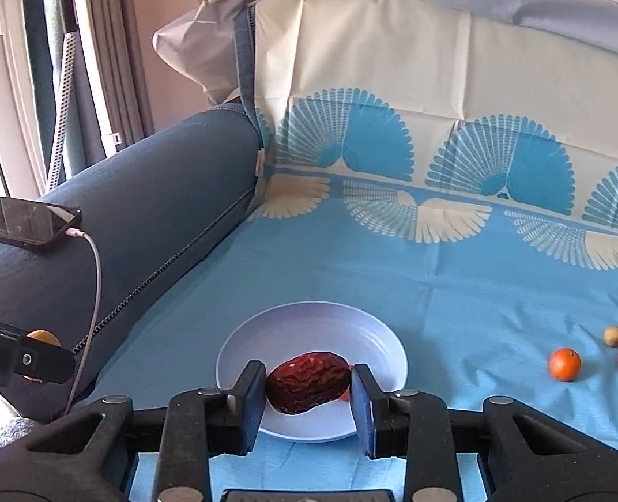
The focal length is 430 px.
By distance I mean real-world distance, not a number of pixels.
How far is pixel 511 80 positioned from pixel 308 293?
0.49 metres

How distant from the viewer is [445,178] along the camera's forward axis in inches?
28.83

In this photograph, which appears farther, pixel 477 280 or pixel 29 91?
pixel 29 91

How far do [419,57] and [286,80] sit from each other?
0.25 meters

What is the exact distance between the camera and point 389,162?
2.478 ft

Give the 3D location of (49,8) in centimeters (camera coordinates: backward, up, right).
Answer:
(-74.4, 56.6, -59.2)

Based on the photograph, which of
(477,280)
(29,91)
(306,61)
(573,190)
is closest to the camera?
(477,280)

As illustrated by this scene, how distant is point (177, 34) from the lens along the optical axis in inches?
29.75

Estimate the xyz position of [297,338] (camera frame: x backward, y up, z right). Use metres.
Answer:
(-0.486, -0.099, -0.014)

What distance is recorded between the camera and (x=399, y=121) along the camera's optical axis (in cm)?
72.5

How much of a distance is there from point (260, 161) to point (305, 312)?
0.39 m

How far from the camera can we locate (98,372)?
431 millimetres

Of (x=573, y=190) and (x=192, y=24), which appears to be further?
(x=192, y=24)

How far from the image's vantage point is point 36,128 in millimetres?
979

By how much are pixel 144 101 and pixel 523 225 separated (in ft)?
3.32

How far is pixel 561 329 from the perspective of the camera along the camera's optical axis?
0.47 m

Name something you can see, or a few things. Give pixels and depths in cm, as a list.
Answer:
- wrinkled dark red date [309,391]: 12.6 cm
- plate [370,329]: 47.9 cm
- clothes steamer stand [70,30]: 71.9 cm

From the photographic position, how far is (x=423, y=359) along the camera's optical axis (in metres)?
0.46
